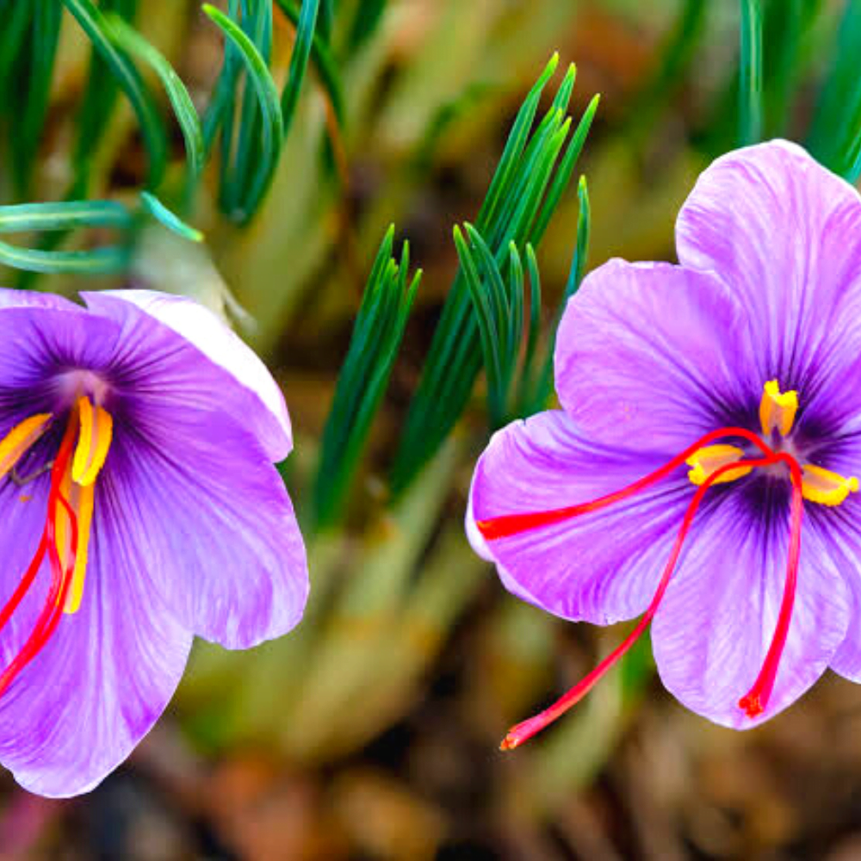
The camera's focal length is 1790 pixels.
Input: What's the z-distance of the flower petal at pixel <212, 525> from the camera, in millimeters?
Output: Roughly 143 millimeters from the viewpoint.
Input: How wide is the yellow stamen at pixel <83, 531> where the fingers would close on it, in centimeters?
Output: Around 0.3 centimeters across.
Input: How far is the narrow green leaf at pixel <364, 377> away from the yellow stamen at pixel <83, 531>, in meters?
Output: 0.026 meters
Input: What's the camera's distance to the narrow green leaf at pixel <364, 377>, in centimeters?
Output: 14.9 centimeters or so.
